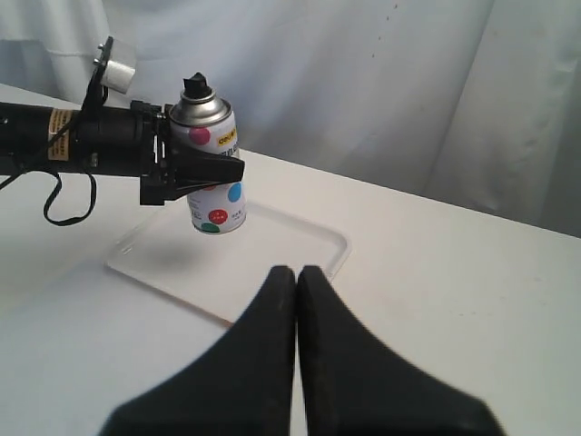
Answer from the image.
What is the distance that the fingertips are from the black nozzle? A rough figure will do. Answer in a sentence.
The distance separating the black nozzle from the fingertips is 29 centimetres.
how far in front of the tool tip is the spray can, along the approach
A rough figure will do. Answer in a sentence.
The remaining forward travel before the fingers are even with the spray can is 27 centimetres.
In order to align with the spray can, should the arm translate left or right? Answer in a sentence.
Relative to my fingers, the spray can is on my left.
